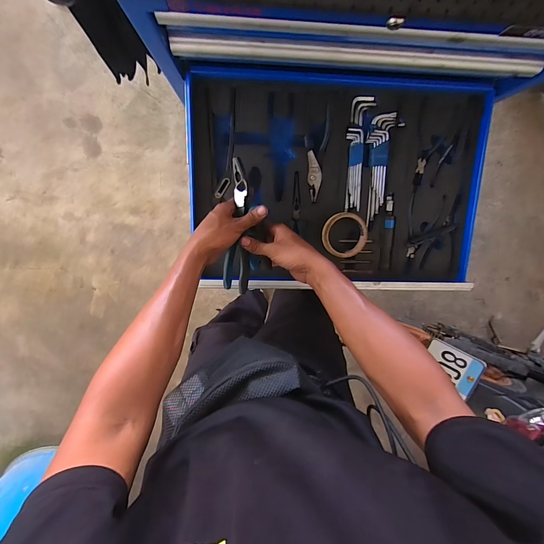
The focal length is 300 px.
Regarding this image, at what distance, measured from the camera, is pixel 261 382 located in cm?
41.5

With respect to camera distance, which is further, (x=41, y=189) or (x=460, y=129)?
(x=41, y=189)

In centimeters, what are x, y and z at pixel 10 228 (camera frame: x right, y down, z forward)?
(-110.7, -18.2, 128.0)

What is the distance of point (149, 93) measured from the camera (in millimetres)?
1240

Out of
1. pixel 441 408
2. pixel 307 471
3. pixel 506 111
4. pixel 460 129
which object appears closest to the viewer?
pixel 307 471

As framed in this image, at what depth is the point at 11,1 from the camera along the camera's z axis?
1.171 meters

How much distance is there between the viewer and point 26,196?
1.274 m

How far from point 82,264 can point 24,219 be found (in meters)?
0.297

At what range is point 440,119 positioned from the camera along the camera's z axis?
62.2cm

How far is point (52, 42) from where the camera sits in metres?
1.200

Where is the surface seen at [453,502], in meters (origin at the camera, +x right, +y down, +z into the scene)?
(0.136, 0.172, 0.224)

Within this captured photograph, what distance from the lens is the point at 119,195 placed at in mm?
1282

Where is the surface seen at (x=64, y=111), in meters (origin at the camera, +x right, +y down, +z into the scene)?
(-0.848, -0.657, 1.241)

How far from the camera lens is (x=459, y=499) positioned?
0.227 metres

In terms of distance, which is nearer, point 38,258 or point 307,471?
point 307,471

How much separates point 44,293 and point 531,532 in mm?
1620

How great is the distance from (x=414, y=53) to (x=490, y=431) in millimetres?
529

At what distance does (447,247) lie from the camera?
670 millimetres

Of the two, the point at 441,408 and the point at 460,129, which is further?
the point at 460,129

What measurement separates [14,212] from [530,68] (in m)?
1.705

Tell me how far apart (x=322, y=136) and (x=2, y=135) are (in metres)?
1.378

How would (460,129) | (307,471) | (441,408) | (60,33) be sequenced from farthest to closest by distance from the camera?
(60,33) → (460,129) → (441,408) → (307,471)

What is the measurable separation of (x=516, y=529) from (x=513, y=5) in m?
0.534
